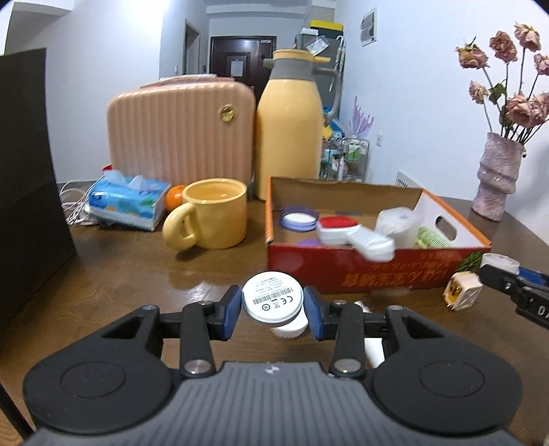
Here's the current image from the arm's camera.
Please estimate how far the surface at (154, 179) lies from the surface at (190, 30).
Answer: Just about 370.2 centimetres.
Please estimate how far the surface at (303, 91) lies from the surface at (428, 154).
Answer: Just about 108.2 centimetres.
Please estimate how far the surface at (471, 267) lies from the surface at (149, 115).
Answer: Just about 59.8 centimetres.
